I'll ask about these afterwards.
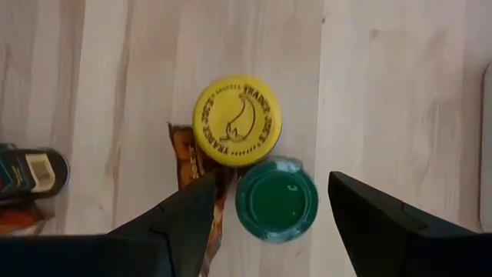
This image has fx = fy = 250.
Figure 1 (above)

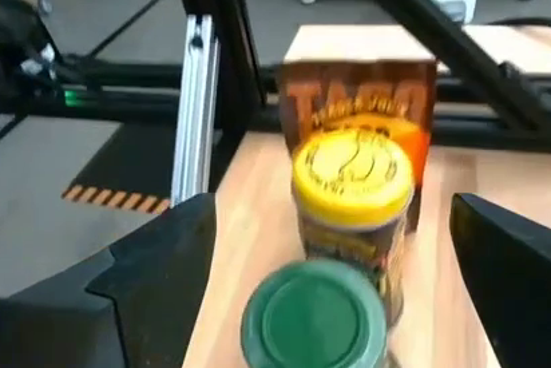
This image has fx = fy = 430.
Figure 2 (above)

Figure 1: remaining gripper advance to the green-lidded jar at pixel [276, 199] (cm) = 1.6
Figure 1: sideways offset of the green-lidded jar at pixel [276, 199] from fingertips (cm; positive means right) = +0.5
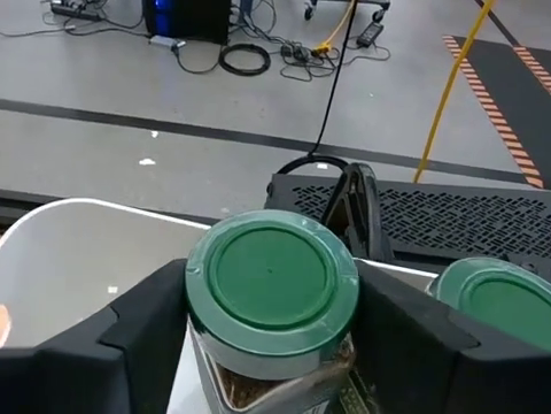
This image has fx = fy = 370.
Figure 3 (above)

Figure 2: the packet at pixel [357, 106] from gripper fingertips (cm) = 11.7
